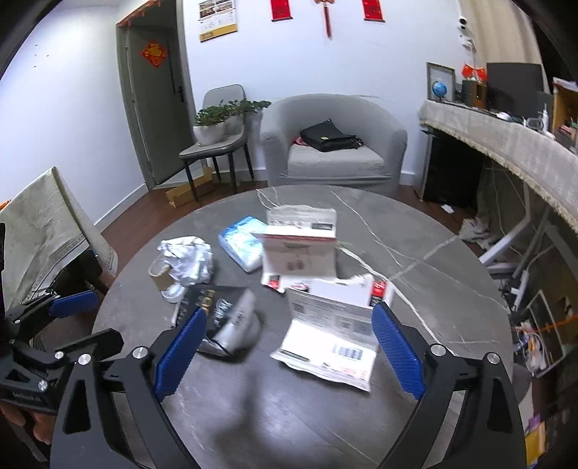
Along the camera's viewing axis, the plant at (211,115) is 1100mm out.
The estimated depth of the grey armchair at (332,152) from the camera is 1081mm.
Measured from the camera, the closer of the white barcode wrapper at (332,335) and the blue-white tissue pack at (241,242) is the white barcode wrapper.
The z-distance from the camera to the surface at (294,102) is 1203mm.
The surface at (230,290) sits 171mm from the camera.
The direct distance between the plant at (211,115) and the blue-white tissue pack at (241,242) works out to 1209mm.
